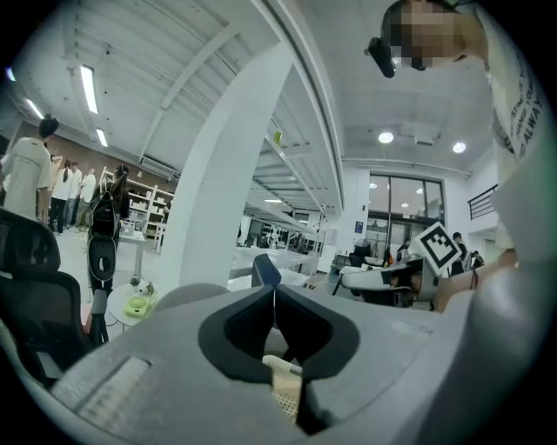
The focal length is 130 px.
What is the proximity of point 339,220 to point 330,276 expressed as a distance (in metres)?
2.257

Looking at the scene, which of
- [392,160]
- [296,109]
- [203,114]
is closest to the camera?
[296,109]

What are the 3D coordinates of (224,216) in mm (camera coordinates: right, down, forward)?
(-187, -15, 460)

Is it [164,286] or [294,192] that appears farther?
[294,192]

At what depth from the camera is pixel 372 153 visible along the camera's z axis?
432.5cm

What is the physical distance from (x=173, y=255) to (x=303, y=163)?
2.839 m

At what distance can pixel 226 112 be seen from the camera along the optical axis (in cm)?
41.4

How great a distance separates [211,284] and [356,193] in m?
5.731

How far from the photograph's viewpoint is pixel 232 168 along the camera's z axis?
46.0 centimetres

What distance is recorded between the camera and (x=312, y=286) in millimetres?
2862

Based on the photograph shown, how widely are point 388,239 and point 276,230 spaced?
14.784 feet

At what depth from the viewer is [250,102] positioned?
1.499 feet

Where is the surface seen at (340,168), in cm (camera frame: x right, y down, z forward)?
(136.9, -111.6, 249.3)

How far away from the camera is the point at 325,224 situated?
5.065 m

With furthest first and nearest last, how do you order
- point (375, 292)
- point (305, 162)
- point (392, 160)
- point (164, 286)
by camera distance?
point (392, 160)
point (305, 162)
point (164, 286)
point (375, 292)

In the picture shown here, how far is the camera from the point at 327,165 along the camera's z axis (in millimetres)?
2096

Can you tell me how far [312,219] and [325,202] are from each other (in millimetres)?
1086

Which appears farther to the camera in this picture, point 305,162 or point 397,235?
point 397,235

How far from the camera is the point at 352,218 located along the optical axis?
464.5 cm

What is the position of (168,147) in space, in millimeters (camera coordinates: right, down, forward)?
(-2879, -1990, 2676)

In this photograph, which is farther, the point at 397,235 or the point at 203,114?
the point at 397,235

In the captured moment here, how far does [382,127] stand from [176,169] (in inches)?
311.55

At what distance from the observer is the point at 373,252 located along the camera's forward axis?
163.07 inches
